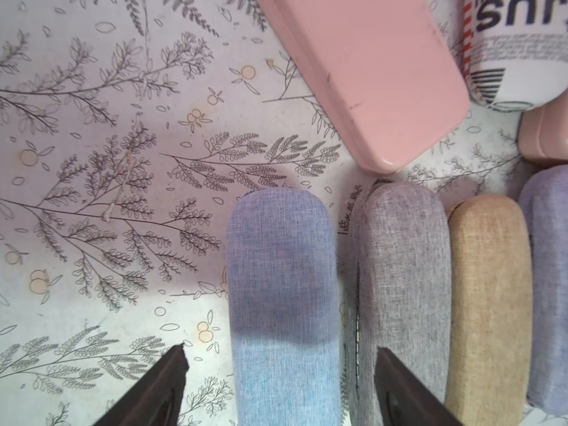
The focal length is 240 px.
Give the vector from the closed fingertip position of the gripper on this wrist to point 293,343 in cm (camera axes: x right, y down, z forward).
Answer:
(0.3, 1.1, 2.9)

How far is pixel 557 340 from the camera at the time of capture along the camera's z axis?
0.140 m

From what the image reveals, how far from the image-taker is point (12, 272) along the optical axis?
13.9cm

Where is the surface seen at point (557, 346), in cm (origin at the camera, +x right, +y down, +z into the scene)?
(16.7, 7.6, 14.0)

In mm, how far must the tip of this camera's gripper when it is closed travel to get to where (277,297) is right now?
31

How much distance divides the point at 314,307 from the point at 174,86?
144 millimetres

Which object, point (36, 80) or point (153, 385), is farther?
point (36, 80)

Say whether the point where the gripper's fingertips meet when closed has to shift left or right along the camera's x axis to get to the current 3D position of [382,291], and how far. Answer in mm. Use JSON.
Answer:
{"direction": "right", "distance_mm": 52}

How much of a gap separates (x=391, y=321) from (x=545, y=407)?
0.130 metres

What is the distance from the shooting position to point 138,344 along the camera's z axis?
14.9cm

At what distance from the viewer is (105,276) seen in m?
0.145

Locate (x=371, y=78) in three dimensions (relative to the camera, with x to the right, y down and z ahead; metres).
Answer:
(0.047, -0.068, 0.130)

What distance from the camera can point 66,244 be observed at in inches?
5.60

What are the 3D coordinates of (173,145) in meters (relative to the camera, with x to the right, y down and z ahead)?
(-0.067, -0.038, 0.147)

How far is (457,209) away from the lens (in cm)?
14.8

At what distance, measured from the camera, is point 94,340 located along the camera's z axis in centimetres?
14.6

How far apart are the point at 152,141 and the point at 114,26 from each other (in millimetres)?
63

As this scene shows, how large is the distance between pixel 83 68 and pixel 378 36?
0.166 meters

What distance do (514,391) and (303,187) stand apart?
17.6 cm

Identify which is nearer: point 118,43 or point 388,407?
point 388,407

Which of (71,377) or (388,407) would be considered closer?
(388,407)

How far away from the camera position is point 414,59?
131 mm

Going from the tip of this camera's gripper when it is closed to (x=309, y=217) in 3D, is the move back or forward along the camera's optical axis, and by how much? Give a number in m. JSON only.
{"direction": "forward", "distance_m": 0.030}

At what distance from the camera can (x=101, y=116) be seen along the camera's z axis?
142mm

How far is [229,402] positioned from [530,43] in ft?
0.900
